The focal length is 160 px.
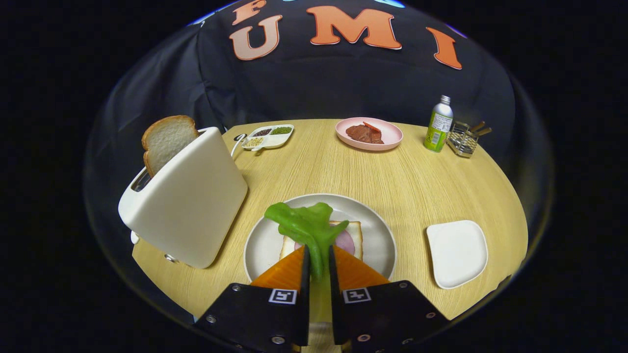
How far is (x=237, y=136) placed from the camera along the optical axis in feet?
1.866

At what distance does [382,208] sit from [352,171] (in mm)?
122

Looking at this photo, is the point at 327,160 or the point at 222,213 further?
the point at 327,160

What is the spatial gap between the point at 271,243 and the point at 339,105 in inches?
26.98

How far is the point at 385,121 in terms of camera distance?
492 mm

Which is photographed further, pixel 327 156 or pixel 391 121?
pixel 391 121

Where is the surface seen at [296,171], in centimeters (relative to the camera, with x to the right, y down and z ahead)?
(-5.1, -3.1, 36.2)

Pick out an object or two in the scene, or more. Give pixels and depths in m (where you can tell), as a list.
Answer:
- white square tray (457, 252)
- leafy greens (306, 226)
- toaster (189, 201): 0.155 m
- round plate (380, 230): 0.205 m

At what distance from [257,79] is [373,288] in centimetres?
93.6

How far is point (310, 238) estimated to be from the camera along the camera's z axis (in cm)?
14.4

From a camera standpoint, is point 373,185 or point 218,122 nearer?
point 373,185

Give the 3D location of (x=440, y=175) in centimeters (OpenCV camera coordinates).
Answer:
(30.4, -2.2, 31.6)

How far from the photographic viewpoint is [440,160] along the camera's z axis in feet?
1.188

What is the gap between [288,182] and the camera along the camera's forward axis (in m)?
0.332

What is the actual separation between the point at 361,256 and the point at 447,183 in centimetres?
29.5

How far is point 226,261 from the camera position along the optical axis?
0.193 meters

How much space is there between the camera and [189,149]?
6.08 inches

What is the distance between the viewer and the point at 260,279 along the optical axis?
8.2 cm
